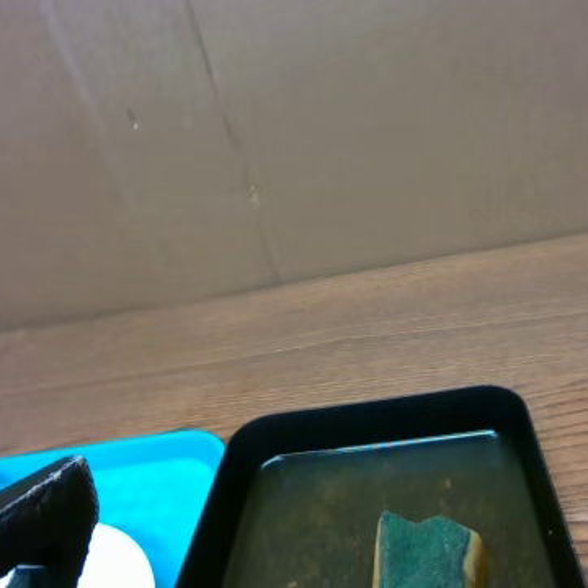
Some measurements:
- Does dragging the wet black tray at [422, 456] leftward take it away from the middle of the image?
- No
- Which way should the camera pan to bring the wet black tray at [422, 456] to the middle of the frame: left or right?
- Right
